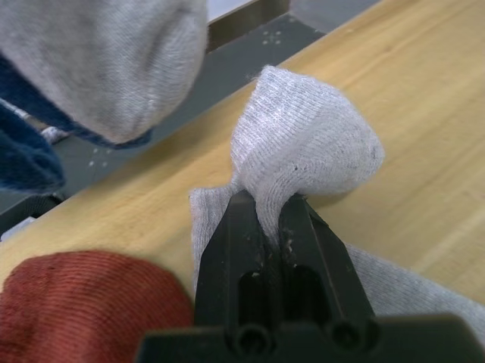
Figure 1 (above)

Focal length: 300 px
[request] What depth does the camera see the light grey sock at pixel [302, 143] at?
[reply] about 8.8cm
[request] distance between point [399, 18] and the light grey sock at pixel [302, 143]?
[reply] about 12.1cm
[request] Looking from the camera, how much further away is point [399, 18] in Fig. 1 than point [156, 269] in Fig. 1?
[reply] about 5.4cm
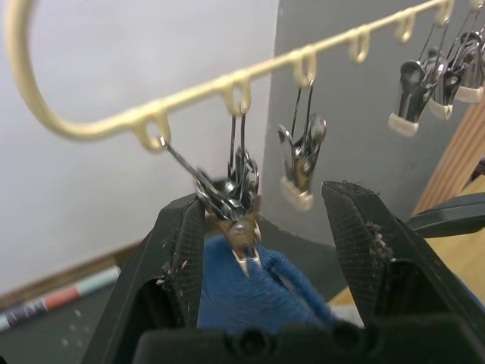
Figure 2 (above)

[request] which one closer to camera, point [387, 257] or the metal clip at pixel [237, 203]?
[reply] point [387, 257]
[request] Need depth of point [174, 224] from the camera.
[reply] about 7.9cm
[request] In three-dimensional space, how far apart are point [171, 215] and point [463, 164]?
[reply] about 51.6cm
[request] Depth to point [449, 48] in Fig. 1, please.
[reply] about 14.3cm
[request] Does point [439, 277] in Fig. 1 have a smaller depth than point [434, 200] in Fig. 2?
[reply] yes
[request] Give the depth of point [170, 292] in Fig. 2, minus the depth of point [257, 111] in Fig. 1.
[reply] -3.4cm
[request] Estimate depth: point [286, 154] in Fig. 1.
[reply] about 8.7cm
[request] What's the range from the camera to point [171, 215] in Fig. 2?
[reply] about 8.4cm
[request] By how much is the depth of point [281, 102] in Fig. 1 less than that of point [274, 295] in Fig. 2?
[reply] 2.0cm
